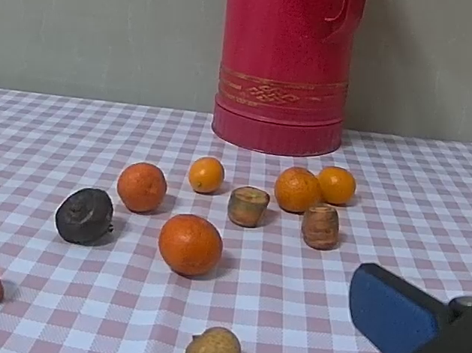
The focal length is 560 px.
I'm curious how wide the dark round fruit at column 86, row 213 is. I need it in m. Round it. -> Approximately 0.04 m.
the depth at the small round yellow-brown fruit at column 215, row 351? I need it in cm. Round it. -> I'd say 26 cm.
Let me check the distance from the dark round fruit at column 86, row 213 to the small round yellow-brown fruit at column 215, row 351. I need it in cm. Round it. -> Roughly 16 cm in a straight line.
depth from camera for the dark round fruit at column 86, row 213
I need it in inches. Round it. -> 15 in from the camera.
